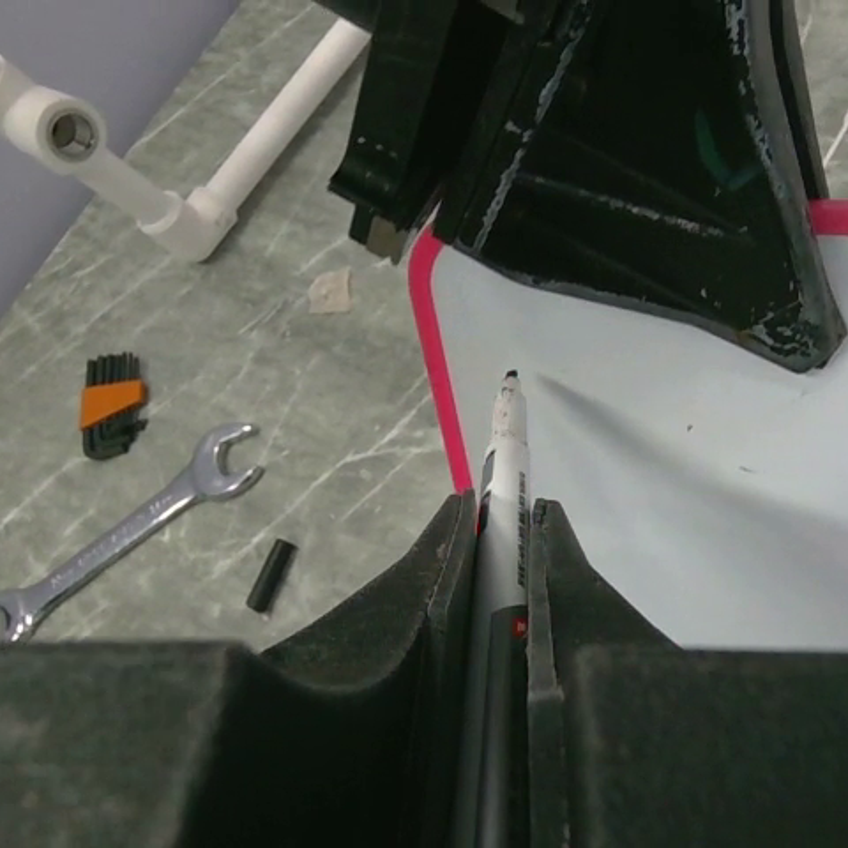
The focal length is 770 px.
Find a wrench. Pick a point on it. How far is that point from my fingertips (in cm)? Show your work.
Where the fingertips would meet: pixel (507, 517), depth ≈ 14.9 cm
Wrench: pixel (202, 484), depth ≈ 47.4 cm
Ahead = object depth - fingertip depth = 47.4 - 14.9 = 32.5 cm
Right of the fingertips ≈ -20.2 cm
Down from the fingertips ≈ 2.1 cm
Distance = √(ahead² + right² + down²) = √(32.5² + (-20.2)² + 2.1²) = 38.3 cm
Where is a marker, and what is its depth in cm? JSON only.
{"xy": [488, 785], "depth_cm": 8.2}
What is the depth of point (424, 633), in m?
0.083
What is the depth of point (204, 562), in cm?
46.2
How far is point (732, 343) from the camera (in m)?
0.164
